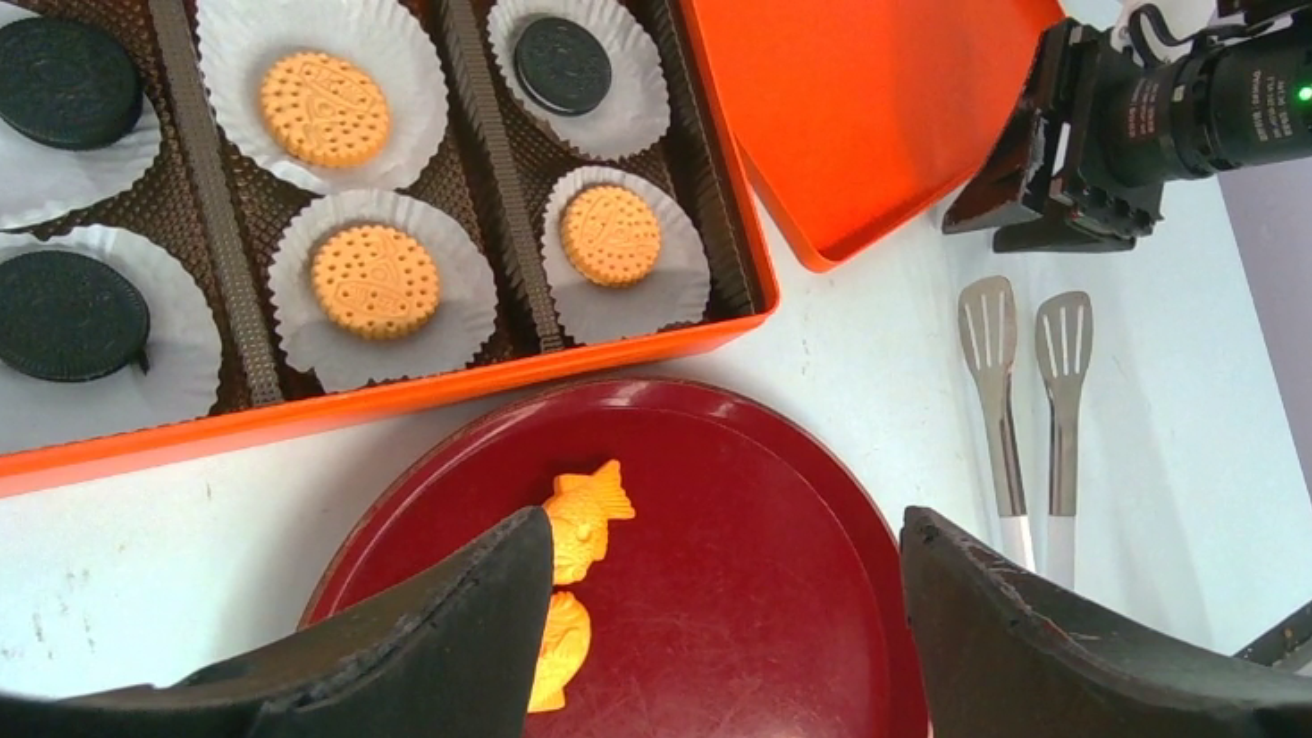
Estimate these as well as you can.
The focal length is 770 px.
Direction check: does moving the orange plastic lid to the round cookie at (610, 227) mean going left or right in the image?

left

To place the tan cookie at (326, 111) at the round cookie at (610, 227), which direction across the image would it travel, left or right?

right

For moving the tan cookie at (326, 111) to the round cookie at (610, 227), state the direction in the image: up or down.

down

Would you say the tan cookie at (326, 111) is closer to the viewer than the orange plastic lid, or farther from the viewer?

closer

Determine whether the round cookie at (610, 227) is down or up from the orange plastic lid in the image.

down

